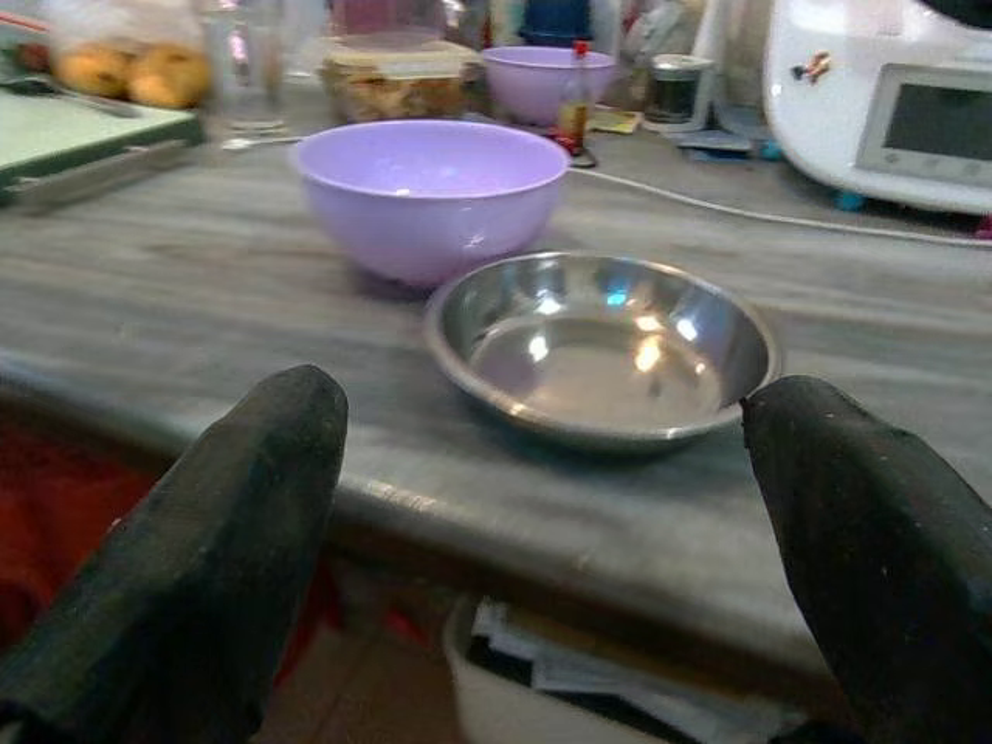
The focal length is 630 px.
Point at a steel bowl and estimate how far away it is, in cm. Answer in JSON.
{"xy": [603, 346], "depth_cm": 26.6}
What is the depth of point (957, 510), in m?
0.062
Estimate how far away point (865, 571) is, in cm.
6.9
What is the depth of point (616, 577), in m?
0.180
